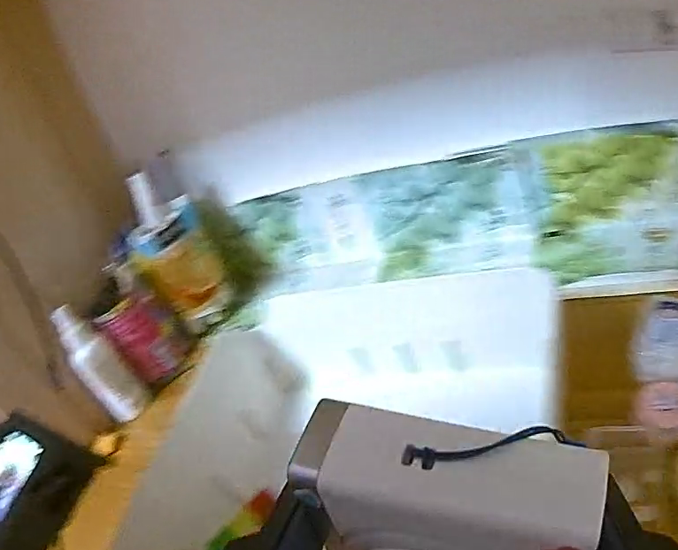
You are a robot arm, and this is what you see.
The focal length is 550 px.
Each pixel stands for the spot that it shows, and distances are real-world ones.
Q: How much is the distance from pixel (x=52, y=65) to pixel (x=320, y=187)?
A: 13.1 in
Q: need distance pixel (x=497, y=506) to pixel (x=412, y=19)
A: 15.9 in
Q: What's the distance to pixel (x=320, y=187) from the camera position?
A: 20.8 in
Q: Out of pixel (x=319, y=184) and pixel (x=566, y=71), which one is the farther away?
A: pixel (x=319, y=184)
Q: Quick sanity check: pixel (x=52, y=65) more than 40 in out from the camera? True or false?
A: false
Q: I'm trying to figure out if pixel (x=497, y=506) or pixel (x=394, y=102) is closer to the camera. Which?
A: pixel (x=497, y=506)
